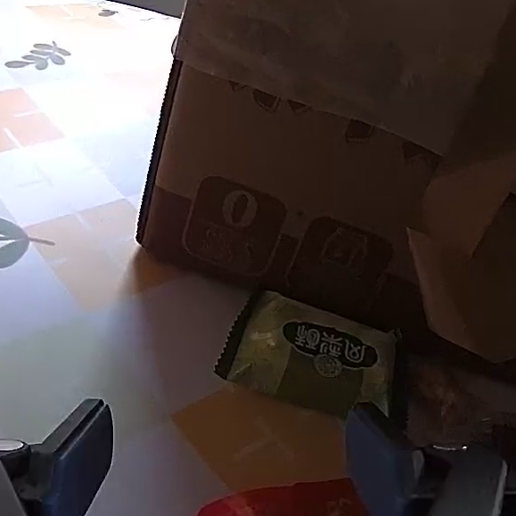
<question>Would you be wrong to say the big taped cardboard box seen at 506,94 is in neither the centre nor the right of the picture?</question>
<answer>yes</answer>
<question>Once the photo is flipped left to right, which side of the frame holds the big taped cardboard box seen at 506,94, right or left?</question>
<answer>left</answer>
